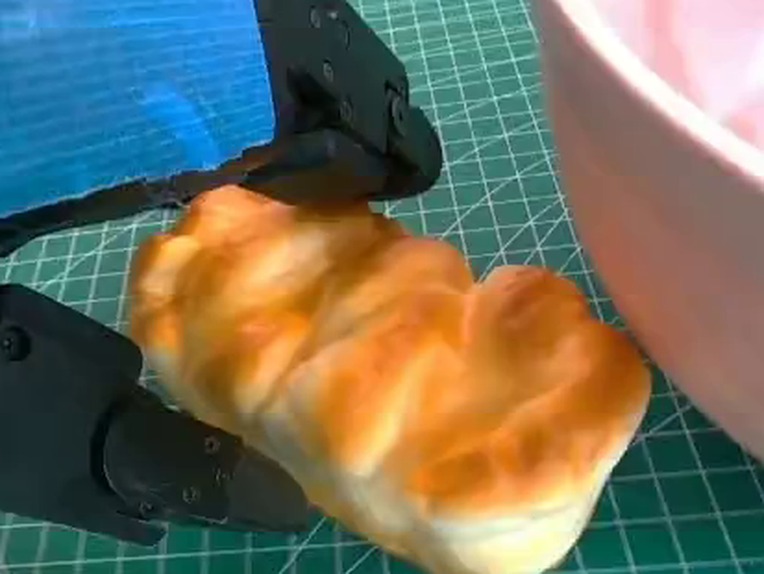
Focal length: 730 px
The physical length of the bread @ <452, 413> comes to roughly 103 mm.
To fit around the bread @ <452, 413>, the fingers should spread 57 mm.
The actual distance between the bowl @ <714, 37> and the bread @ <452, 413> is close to 131 mm.
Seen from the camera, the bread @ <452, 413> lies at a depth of 129 mm.
